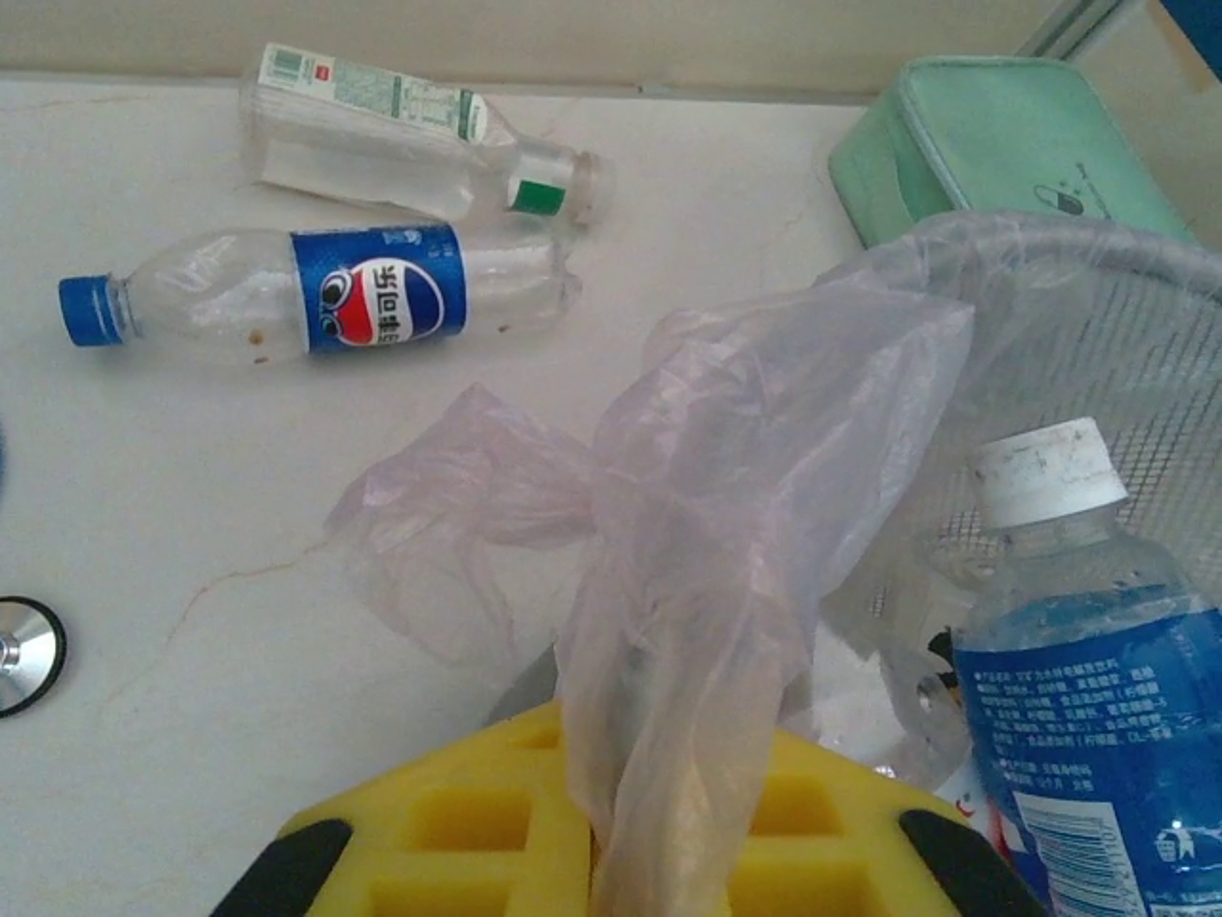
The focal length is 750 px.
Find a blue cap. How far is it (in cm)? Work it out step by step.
Pixel: (86, 297)
Opposite edges: (85, 277), (95, 345)
Span in pixels = sqrt((95 - 85)^2 + (345 - 277)^2) = 69 px
Actual span: about 2.9 cm
Distance = focal length * actual span / span in pixels = 750 * 2.9 / 69 = 31.5 cm
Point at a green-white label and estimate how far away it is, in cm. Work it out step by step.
Pixel: (430, 106)
Opposite edges: (264, 60), (485, 121)
Span in pixels = sqrt((485 - 264)^2 + (121 - 60)^2) = 229 px
Actual span: about 11.3 cm
Distance = focal length * actual span / span in pixels = 750 * 11.3 / 229 = 37.0 cm
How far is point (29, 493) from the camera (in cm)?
31.7
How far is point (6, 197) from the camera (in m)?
0.364
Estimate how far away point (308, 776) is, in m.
0.310
